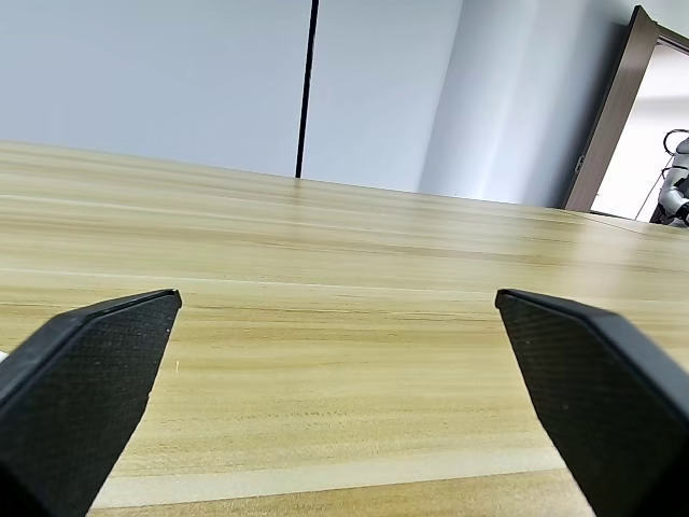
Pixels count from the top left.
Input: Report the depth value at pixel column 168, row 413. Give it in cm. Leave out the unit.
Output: 12.9
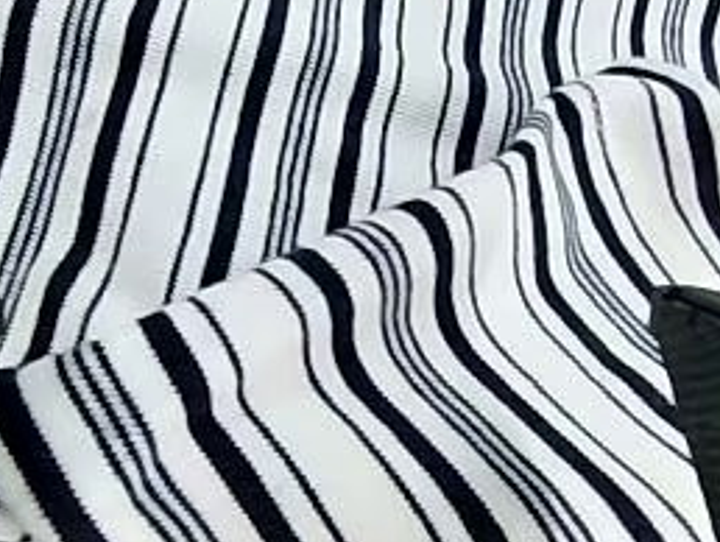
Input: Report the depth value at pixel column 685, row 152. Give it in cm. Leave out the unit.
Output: 14.1
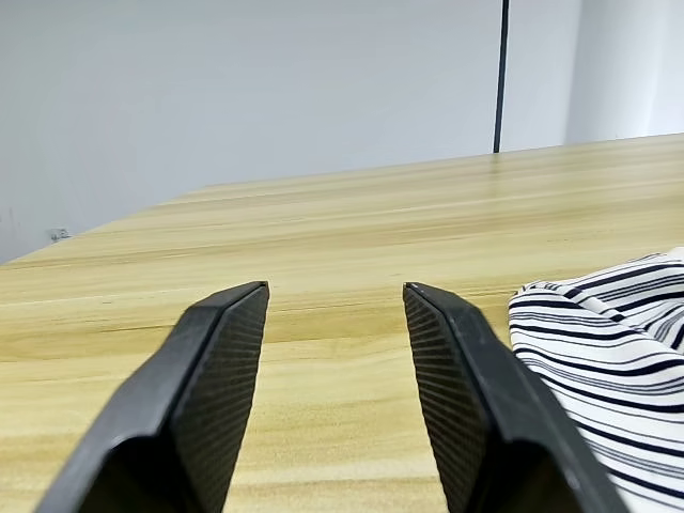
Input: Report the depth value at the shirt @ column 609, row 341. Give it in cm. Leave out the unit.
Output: 14.9
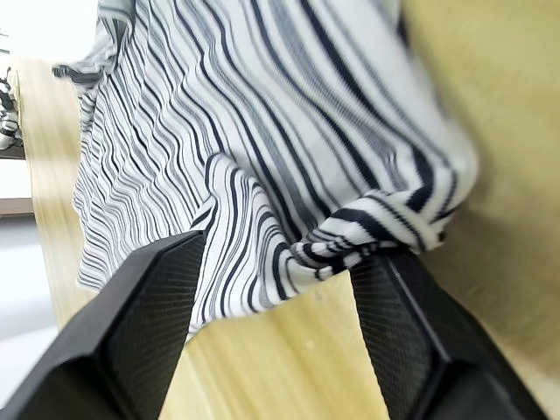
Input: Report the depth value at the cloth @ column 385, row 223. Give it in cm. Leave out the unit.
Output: 7.0
